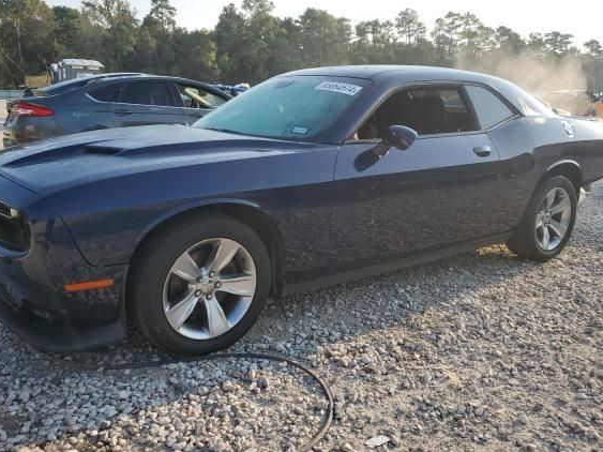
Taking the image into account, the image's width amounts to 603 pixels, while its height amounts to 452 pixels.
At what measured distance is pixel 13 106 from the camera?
743 cm

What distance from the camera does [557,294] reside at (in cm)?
418

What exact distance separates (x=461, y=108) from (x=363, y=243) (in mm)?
1483

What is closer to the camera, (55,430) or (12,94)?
(55,430)

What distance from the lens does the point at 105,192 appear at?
2537mm

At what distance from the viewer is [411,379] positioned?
2.88 m

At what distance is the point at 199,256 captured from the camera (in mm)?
2916

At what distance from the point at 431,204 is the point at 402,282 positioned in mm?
723

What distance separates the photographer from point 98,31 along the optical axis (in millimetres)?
75759

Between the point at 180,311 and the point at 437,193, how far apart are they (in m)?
1.92

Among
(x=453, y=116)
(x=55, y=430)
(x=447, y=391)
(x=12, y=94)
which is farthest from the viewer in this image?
(x=12, y=94)

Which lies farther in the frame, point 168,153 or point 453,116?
point 453,116

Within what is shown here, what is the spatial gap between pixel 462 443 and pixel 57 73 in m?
36.7

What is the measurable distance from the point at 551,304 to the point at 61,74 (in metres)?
35.2

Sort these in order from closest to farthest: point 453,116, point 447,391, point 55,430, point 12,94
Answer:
point 55,430, point 447,391, point 453,116, point 12,94

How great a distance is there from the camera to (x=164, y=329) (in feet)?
9.07

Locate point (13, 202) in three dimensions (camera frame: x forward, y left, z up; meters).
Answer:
(2.54, 1.32, 0.11)

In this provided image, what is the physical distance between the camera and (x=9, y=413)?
2386 millimetres

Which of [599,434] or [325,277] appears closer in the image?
[599,434]

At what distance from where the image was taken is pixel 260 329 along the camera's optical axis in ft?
11.0

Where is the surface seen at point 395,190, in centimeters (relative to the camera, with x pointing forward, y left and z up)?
(355, -59, 22)

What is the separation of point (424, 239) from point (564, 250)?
2.22m

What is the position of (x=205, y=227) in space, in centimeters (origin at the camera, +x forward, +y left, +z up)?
(279, 48, -1)
